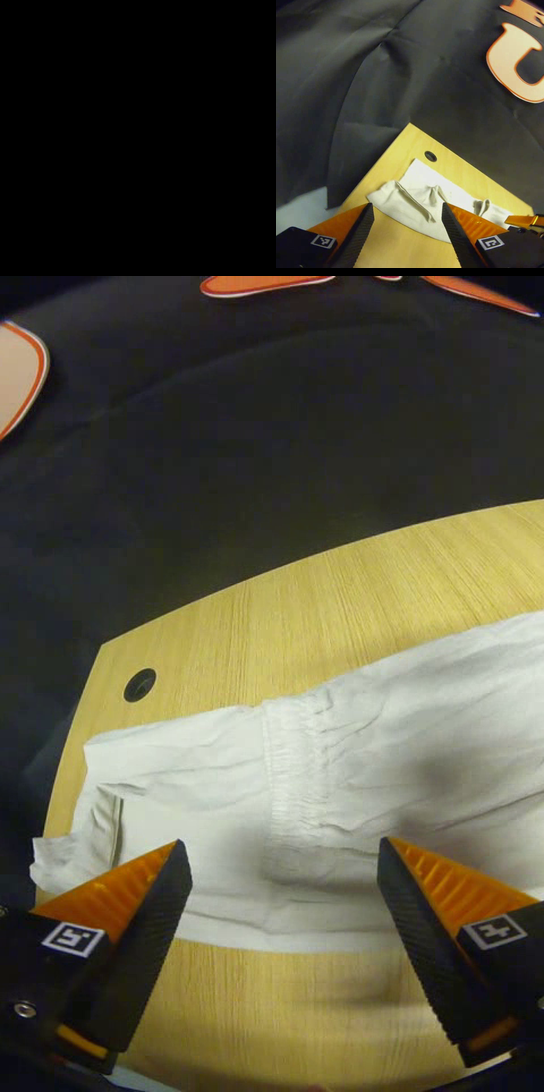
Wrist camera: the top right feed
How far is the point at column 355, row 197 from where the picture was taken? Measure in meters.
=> Roughly 0.261 m
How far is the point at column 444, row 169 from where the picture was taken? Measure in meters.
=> Roughly 0.491 m
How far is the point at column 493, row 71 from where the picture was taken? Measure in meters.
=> Roughly 0.374 m
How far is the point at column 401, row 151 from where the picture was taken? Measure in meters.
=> Roughly 0.448 m
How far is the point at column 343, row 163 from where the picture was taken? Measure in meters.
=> Roughly 0.567 m
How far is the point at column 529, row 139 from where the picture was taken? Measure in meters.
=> Roughly 0.432 m
